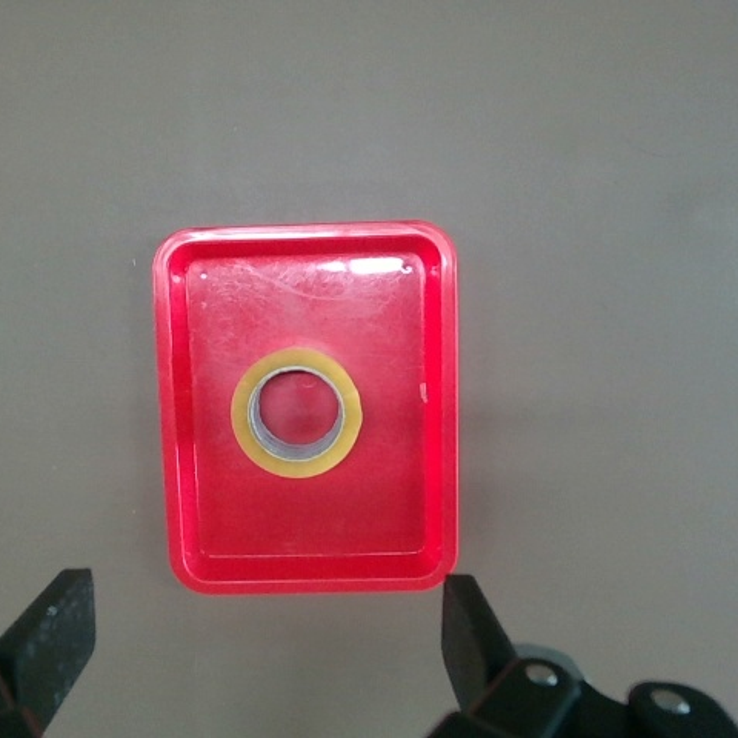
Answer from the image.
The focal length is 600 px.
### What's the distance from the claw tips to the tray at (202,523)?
Roughly 17 in.

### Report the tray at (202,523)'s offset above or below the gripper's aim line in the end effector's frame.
5 in down.

